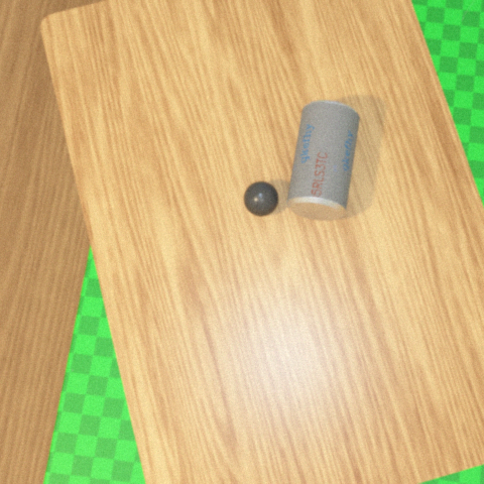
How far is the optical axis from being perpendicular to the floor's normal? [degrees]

72

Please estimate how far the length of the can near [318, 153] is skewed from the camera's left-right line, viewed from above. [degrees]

80

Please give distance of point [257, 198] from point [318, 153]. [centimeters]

8.3

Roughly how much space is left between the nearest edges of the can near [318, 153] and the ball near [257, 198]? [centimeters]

1.2

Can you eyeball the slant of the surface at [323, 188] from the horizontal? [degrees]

10

